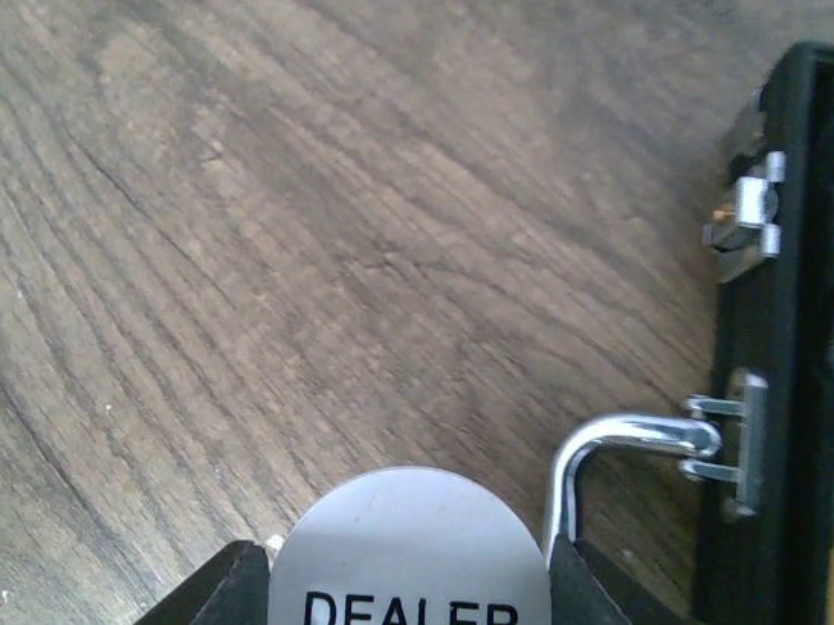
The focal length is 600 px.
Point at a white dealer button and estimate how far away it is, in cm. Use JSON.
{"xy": [410, 590], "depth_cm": 8.9}
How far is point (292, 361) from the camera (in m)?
0.167
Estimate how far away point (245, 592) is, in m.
0.082
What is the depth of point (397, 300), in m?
0.169
